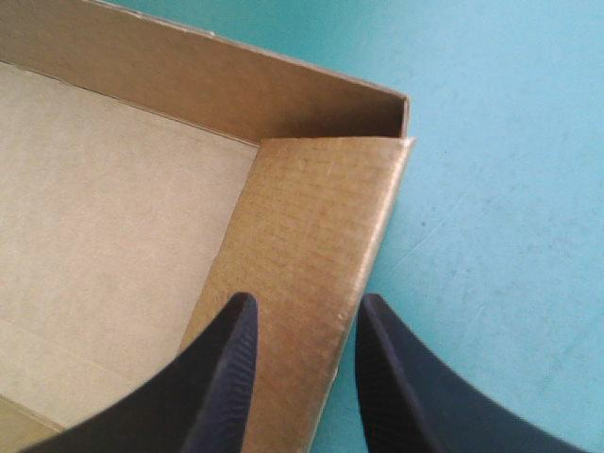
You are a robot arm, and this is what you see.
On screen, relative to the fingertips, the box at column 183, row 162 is higher.
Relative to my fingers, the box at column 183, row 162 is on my left.
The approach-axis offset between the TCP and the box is 6.0 in.
